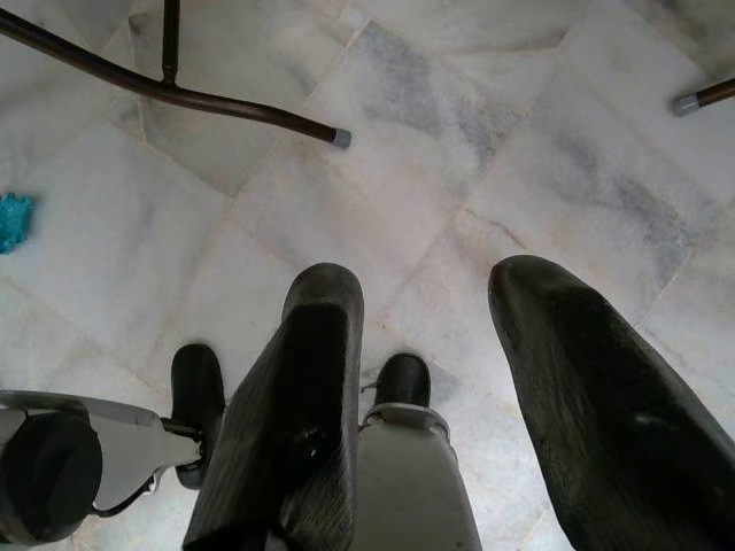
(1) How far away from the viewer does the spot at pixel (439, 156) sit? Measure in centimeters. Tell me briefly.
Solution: Close to 65.4 cm.
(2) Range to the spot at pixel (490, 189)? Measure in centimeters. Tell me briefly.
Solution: Somewhere near 64.5 cm.
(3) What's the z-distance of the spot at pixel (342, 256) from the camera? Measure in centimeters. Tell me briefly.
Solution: Approximately 65.2 cm.
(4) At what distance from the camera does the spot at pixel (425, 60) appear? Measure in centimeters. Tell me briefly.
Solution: 66.8 cm or so.
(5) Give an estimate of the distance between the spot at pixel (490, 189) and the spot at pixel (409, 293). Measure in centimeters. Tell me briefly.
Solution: Looks like 18.2 cm.
